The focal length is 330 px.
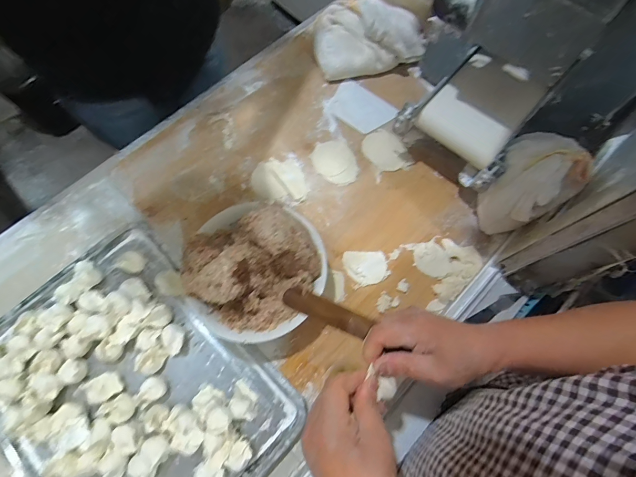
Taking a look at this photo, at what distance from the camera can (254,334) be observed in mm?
424

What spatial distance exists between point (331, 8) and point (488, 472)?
738 mm

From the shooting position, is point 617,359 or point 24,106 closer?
point 617,359

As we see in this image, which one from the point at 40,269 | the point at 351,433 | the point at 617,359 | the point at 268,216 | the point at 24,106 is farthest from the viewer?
the point at 24,106

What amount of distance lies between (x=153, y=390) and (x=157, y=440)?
62mm

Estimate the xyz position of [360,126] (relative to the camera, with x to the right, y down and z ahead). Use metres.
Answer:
(0.079, -0.210, 0.612)

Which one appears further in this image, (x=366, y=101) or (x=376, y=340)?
(x=366, y=101)

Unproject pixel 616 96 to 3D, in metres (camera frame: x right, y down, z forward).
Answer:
(0.407, -0.193, 0.447)

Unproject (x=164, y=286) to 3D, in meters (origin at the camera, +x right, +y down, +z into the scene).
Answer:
(-0.241, 0.075, 0.513)

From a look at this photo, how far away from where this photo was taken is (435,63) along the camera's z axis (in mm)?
616

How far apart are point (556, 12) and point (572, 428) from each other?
0.399m

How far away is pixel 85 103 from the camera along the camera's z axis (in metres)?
0.597

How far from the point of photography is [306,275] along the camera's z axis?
0.434m

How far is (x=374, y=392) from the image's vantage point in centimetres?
29.7

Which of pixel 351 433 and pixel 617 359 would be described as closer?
pixel 351 433

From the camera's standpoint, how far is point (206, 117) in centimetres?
61.2

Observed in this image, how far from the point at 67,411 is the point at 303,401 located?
1.067 feet

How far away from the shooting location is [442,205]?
56.4 cm

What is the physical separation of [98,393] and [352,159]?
53.3 centimetres

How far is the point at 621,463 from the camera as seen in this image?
0.593 feet

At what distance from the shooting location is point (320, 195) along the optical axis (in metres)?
0.565

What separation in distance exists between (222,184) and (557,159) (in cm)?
49.1

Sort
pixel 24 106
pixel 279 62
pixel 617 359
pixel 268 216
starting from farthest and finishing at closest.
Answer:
1. pixel 24 106
2. pixel 279 62
3. pixel 268 216
4. pixel 617 359
